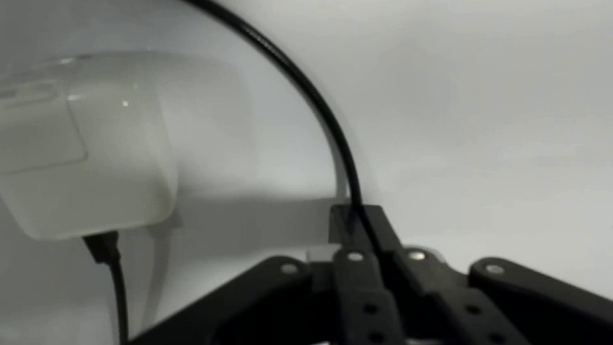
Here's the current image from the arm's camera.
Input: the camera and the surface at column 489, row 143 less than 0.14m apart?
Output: No
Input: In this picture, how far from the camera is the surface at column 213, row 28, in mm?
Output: Around 141mm
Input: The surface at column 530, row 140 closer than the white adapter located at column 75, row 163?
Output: No
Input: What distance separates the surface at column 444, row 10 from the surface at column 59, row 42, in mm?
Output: Around 116mm
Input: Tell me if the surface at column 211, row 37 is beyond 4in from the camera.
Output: Yes
